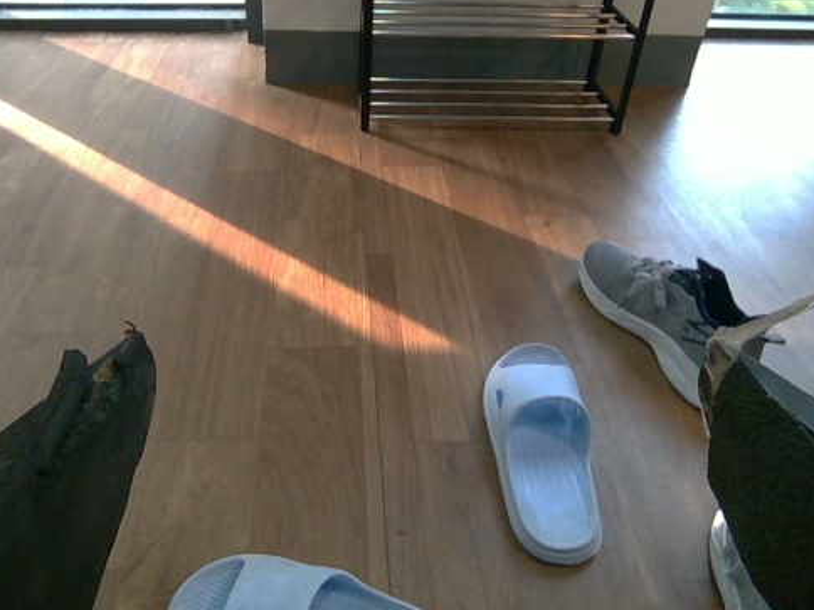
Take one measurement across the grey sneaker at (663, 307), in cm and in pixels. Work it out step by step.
True size ≈ 12.3 cm
Endpoints: (637, 333), (708, 264)
Size in pixels = √((708 - 637)² + (333 - 264)²) = 99 px
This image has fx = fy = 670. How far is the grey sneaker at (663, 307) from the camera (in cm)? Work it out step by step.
Depth = focal length × true size / size in pixels = 670 × 12.3 / 99 = 83.2 cm
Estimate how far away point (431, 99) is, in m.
1.328
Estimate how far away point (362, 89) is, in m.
1.260
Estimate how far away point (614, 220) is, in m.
1.003
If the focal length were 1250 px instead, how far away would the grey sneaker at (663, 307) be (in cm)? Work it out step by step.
Depth = focal length × true size / size in pixels = 1250 × 12.3 / 99 = 155.3 cm
